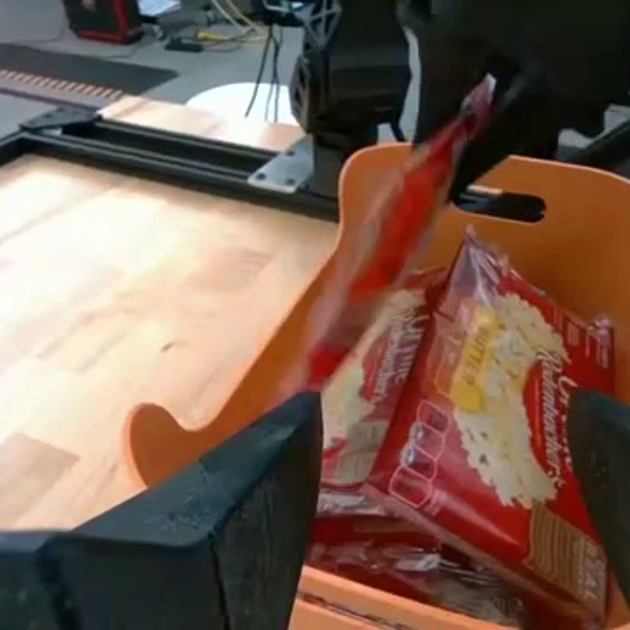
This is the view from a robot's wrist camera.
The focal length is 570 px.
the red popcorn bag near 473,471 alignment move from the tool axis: Right by 1 in, down by 3 in.
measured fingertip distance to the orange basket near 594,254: 10 in.
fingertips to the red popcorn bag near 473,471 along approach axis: 3 in.
